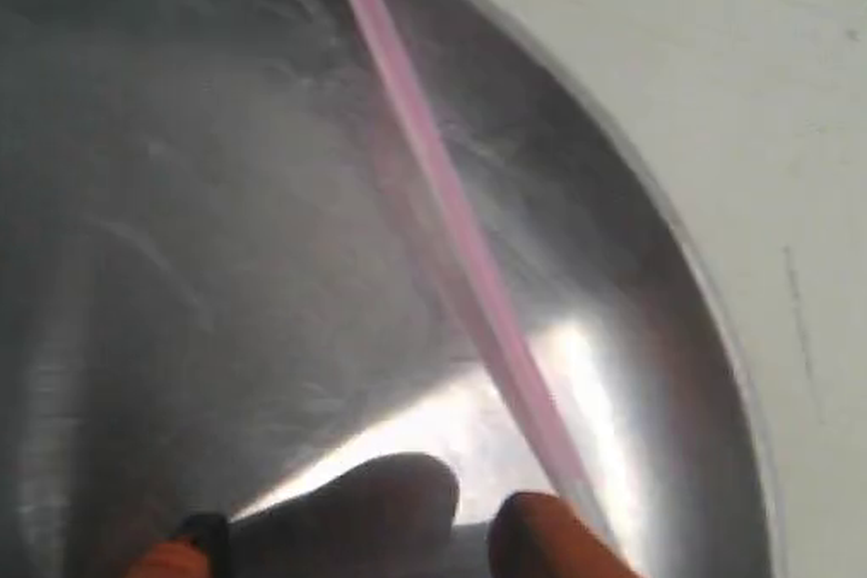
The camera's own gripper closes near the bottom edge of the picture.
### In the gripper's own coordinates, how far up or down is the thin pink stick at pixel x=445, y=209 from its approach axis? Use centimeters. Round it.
4 cm up.

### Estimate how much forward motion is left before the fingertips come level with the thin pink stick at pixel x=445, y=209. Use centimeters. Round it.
Roughly 6 cm.

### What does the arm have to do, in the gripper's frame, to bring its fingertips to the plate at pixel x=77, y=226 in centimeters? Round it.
5 cm left, then 4 cm up, then 4 cm forward.

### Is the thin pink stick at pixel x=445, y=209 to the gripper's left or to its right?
Right.

